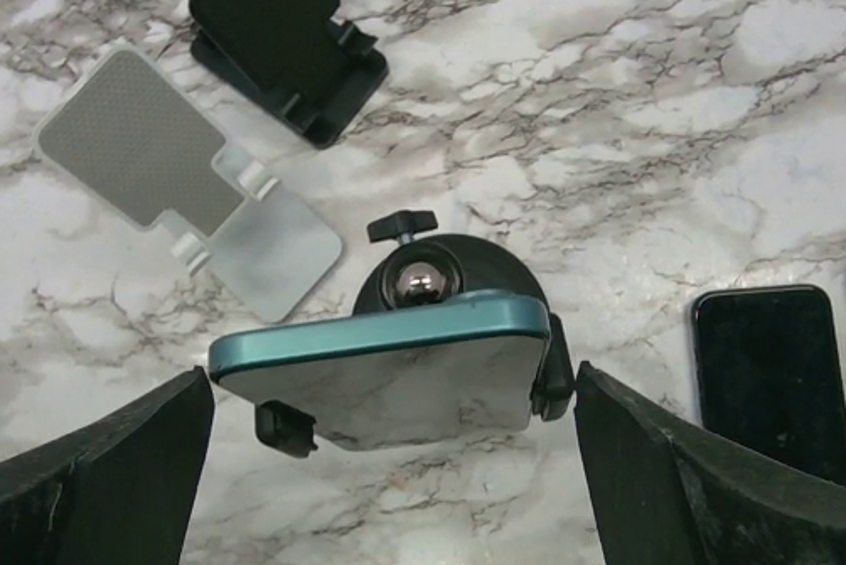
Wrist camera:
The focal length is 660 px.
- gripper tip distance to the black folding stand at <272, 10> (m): 0.259
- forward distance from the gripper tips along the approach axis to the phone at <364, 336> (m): 0.007
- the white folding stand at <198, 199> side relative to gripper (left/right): left
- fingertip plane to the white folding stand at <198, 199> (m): 0.172
